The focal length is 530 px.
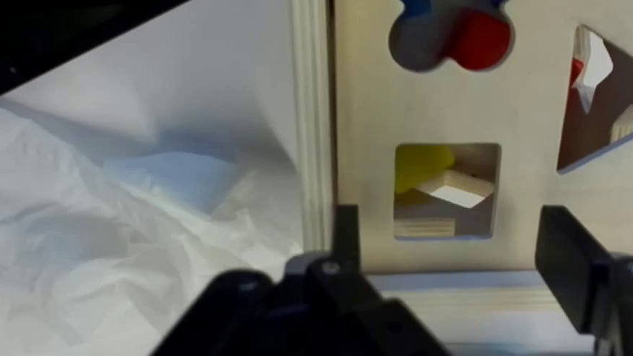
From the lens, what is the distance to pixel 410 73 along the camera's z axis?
155mm

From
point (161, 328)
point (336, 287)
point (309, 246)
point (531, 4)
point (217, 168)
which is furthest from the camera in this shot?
point (161, 328)

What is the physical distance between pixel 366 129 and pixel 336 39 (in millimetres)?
28

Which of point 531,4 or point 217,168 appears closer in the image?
point 531,4

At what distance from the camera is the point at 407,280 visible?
0.18m

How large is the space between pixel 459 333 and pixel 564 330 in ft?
0.23

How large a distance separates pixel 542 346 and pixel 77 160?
31.2 centimetres

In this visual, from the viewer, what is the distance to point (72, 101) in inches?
11.75

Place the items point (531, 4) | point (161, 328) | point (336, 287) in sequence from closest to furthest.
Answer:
point (336, 287) < point (531, 4) < point (161, 328)

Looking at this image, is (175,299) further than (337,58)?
Yes

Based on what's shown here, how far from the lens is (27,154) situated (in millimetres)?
305

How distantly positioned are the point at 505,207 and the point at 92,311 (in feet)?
0.82

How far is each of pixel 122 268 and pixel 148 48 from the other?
12.1cm

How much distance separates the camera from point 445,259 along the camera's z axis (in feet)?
0.58

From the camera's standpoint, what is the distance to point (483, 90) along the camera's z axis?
0.514 ft

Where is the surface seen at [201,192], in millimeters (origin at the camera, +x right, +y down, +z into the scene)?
(-57, 7, 267)

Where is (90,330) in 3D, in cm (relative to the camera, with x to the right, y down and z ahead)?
(-13.5, 9.2, 32.9)

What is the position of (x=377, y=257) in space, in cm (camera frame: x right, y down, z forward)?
(2.1, 2.7, 17.8)

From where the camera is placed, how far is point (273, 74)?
0.29 metres

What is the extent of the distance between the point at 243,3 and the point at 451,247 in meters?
0.17

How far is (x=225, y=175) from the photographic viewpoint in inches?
10.89

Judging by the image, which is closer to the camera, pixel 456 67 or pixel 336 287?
pixel 336 287

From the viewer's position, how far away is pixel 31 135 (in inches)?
11.88
